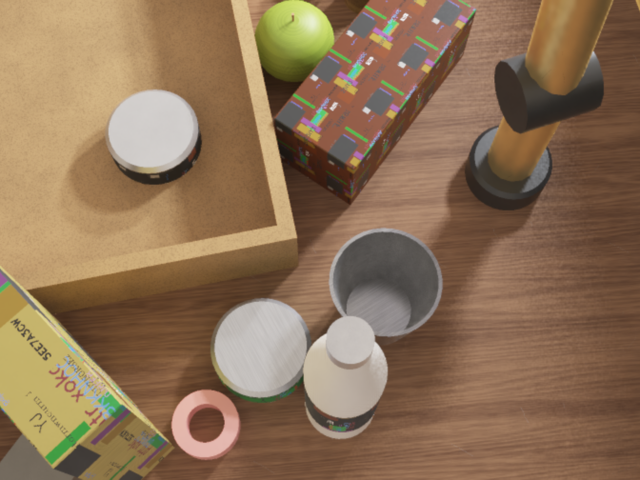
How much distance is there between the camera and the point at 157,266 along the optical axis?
2.400 feet

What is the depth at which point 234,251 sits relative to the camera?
2.420ft

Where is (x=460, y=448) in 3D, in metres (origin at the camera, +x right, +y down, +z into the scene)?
(0.118, 0.175, 0.753)

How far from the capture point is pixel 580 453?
0.75m

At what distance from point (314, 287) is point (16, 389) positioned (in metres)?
0.31

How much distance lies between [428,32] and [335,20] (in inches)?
5.17

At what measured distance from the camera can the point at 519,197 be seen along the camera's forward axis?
0.80m

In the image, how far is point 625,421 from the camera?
76.2 cm

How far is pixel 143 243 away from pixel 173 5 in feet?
0.83

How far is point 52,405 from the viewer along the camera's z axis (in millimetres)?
546

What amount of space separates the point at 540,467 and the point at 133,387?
0.35 meters

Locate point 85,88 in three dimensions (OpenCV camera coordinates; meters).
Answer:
(-0.228, -0.147, 0.865)

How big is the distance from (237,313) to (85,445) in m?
0.23

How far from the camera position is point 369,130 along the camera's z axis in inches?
30.11

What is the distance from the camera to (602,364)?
0.78 meters

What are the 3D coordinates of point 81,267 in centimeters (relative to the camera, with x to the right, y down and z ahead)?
(-19.4, 2.2, 72.7)

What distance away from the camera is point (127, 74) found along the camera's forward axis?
0.87 meters
